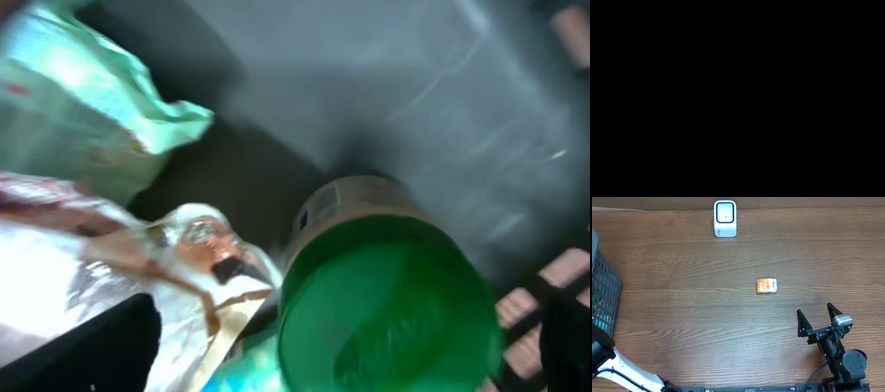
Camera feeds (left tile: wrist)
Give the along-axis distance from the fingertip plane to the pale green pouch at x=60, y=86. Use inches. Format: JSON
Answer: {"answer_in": 2.7}
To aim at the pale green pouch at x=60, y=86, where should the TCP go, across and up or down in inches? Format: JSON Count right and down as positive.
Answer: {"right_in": -3.9, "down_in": -1.7}
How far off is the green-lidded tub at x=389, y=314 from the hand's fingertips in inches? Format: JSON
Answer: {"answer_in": 0.7}
